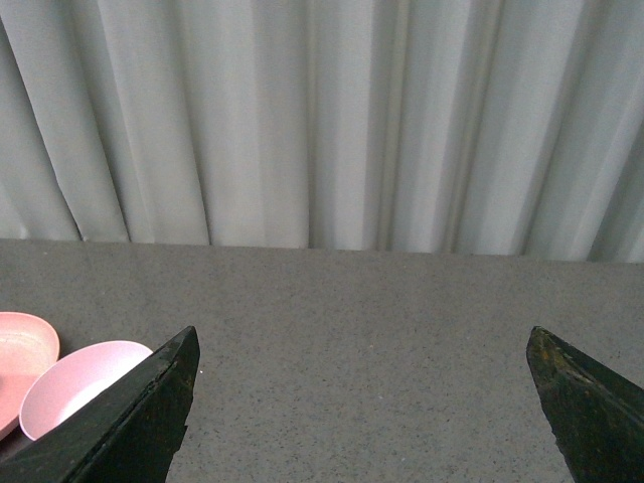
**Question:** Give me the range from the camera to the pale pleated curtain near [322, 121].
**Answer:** Roughly 0.618 m.

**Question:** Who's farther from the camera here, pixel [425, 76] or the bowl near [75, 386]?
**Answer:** Pixel [425, 76].

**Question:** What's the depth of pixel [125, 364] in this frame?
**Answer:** Roughly 0.432 m.

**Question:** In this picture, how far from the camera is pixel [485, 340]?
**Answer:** Roughly 0.509 m.

